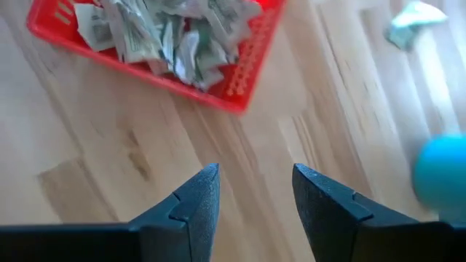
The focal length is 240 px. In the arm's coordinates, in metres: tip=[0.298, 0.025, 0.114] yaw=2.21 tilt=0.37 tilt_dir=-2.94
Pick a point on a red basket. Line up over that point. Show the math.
Red basket: at (52, 22)
Where the gripper would land: (225, 147)
Gap right in the picture ~ -0.126 m
Gap up in the picture ~ 0.091 m
Picture right, in the arm's axes = (cos(yaw), sin(yaw)) = (cos(2.21), sin(2.21)) = (-0.597, 0.803)
Picture up, in the arm's axes = (-sin(yaw), cos(yaw)) = (-0.803, -0.597)
Move = gap right * picture right + gap up * picture up = -0.126 * (-0.597, 0.803) + 0.091 * (-0.803, -0.597) = (0.002, -0.156) m
Target = tip + move = (0.298, 0.025) + (0.002, -0.156) = (0.300, -0.131) m
Distance to move = sqrt(0.002**2 + (-0.156)**2) = 0.156 m
Lined up to begin with (within 0.02 m)? 0.156 >= 0.02, so no
